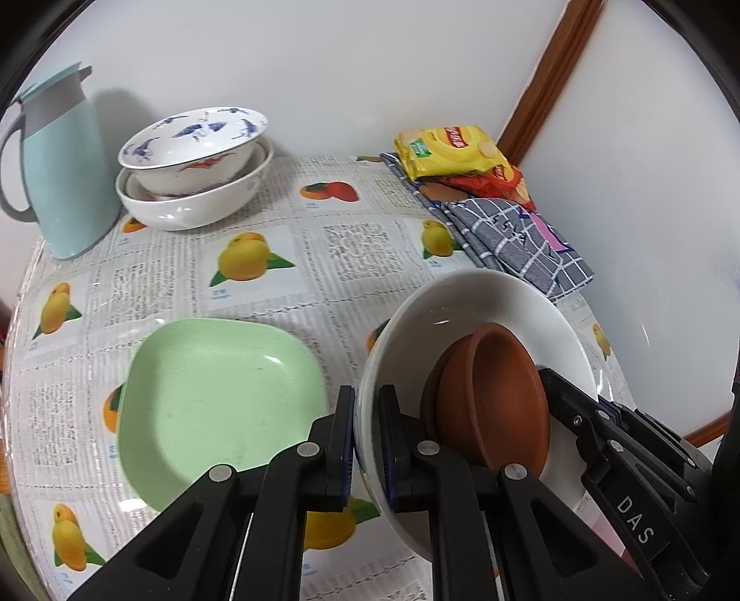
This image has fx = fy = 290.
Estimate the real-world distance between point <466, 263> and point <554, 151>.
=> Just about 462 mm.
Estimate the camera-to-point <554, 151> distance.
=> 468 mm or so.
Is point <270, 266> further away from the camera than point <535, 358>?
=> yep
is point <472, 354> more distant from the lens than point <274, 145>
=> nope
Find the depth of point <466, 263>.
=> It's about 359 mm away.
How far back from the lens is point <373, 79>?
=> Maybe 340 mm.
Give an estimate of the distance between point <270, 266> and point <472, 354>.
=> It's about 229 mm.
